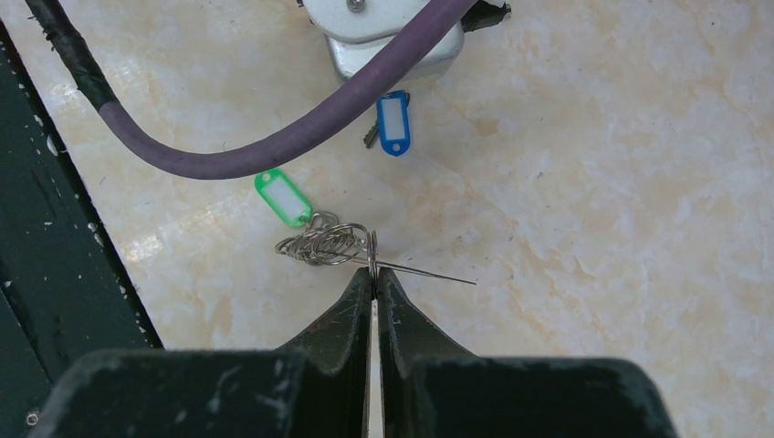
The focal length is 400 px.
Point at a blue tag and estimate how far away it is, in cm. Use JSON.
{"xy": [393, 105], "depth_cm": 28.1}
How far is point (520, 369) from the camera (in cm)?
3.3
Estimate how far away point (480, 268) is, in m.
0.303
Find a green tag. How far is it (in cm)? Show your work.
Pixel: (275, 187)
Opposite edges: (271, 208), (295, 187)
Size in pixels = sqrt((295 - 271)^2 + (208 - 187)^2) = 32 px
Real size: about 2.2 cm
Distance = focal length * real size / size in pixels = 400 * 2.2 / 32 = 27.5 cm
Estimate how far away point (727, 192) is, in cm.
34.1
